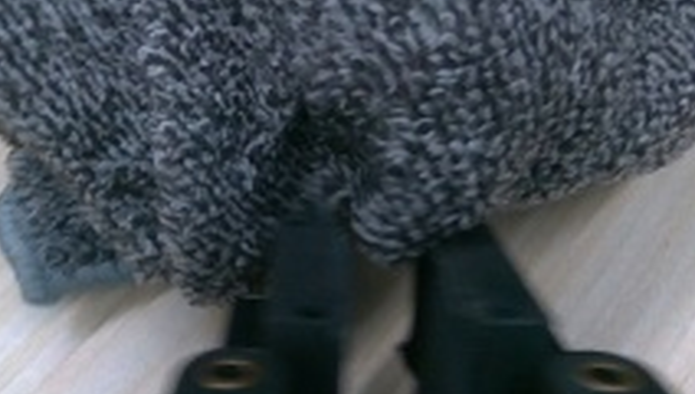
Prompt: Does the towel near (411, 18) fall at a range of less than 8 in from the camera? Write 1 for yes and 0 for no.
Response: 1

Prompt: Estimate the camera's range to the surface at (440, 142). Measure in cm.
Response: 8.5 cm.

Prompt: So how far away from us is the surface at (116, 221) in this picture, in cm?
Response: 9.6 cm.

